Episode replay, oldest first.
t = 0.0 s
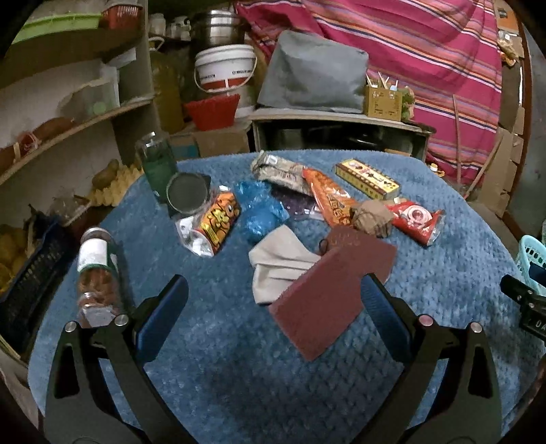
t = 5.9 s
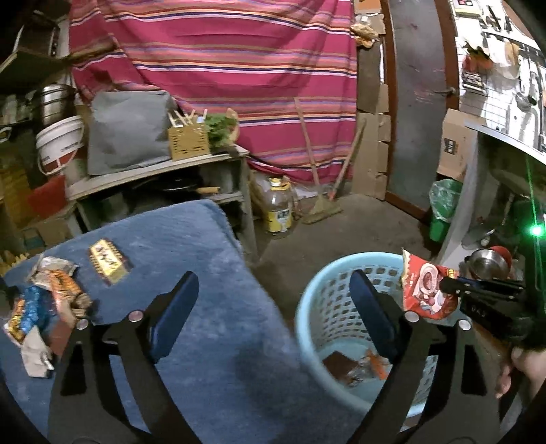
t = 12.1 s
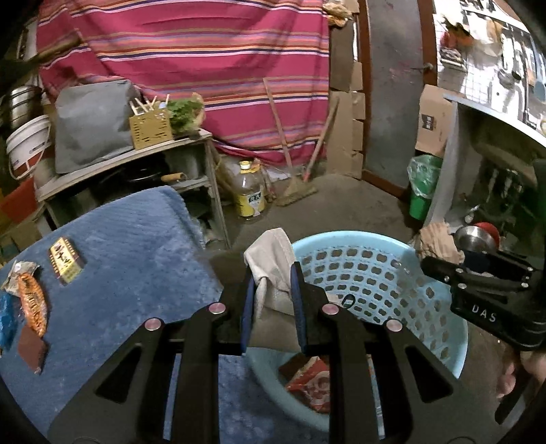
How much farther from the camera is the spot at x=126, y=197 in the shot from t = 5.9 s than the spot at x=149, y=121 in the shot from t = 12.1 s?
161 mm.

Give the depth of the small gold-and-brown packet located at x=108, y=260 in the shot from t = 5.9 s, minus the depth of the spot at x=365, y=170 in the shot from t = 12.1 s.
-1257 mm.

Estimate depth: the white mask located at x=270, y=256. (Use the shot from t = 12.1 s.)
120 mm.

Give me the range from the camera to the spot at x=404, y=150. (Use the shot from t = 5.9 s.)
1278 mm.

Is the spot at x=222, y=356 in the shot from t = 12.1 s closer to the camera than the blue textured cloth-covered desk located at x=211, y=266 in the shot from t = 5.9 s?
Yep.

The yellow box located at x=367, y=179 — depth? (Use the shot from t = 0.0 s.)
333 mm.

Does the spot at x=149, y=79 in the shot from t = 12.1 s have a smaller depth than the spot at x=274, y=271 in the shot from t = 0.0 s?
Nope.

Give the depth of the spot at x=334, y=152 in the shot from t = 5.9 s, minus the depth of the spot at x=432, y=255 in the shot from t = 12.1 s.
1325 mm.

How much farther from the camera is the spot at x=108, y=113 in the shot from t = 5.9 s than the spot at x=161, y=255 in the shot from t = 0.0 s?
336 mm.

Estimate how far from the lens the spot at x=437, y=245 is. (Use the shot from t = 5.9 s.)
1050 mm.

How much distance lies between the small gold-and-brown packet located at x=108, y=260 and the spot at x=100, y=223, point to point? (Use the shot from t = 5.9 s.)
664 mm.

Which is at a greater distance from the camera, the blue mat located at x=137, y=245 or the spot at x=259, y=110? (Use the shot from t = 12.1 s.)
The spot at x=259, y=110.

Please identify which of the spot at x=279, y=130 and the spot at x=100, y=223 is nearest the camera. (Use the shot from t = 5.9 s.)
The spot at x=100, y=223.

